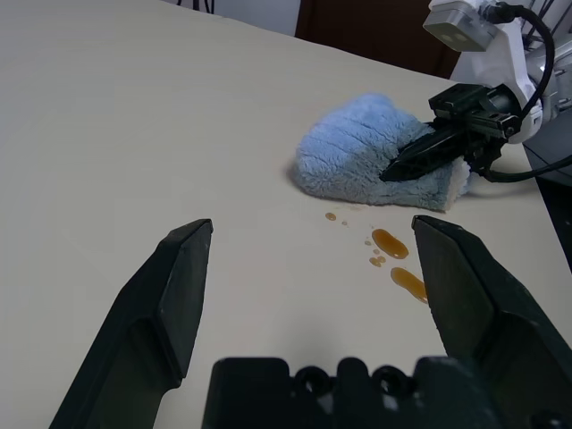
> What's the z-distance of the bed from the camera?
no bed in this image
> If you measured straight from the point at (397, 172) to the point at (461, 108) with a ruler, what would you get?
0.078 metres
